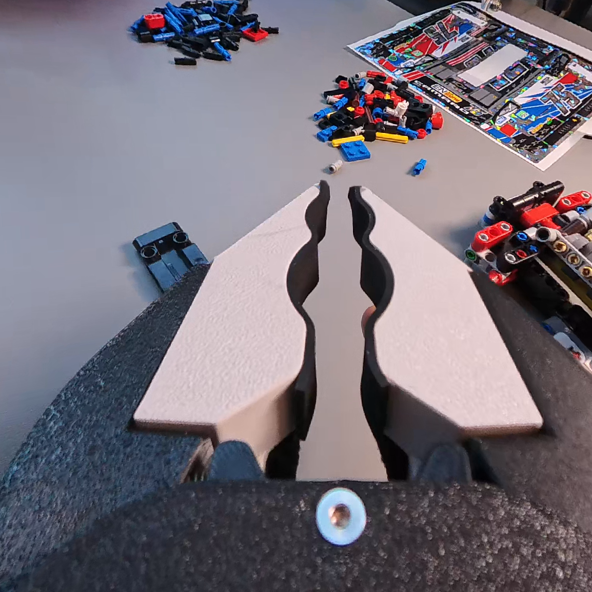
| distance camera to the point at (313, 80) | 309 mm |
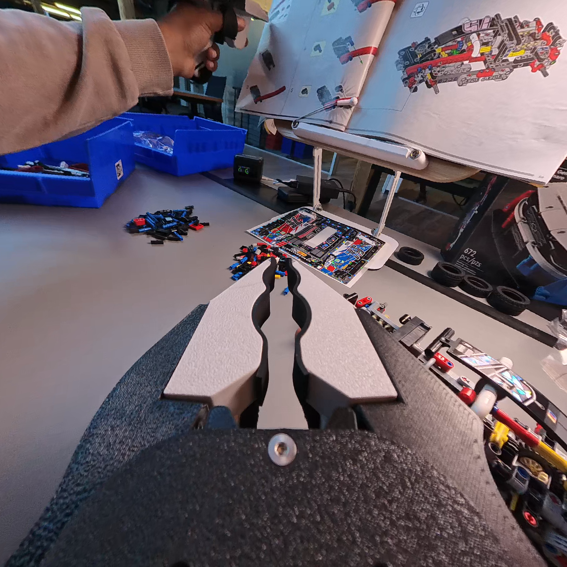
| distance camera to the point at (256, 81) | 426 mm |
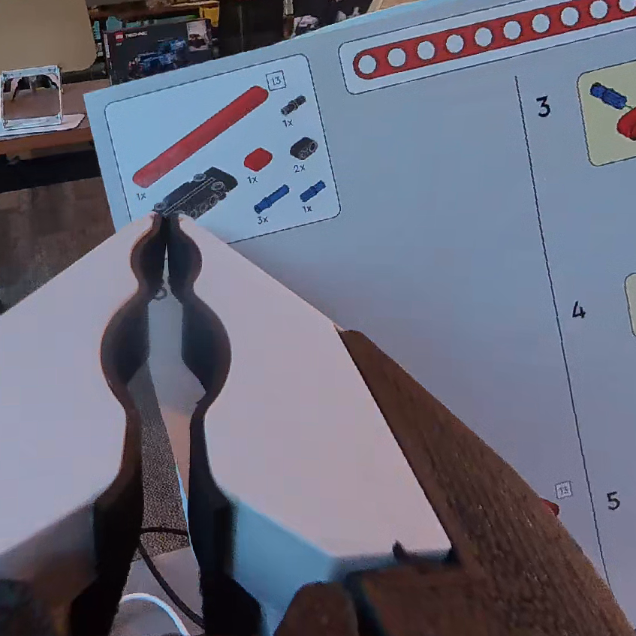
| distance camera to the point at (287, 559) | 70 mm |
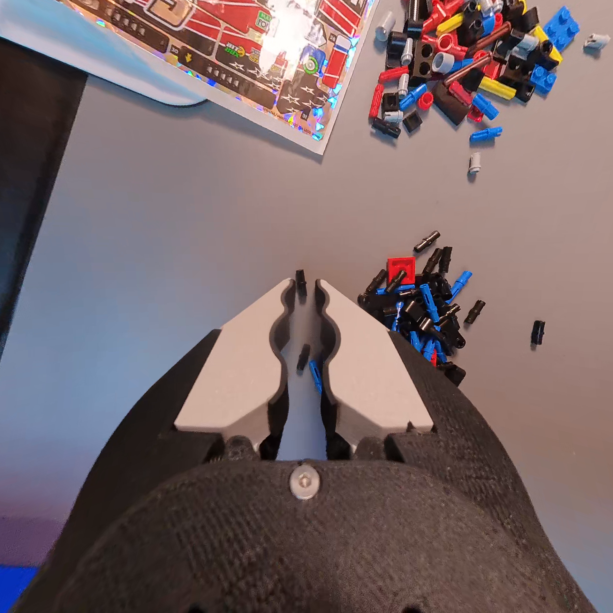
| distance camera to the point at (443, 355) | 167 mm |
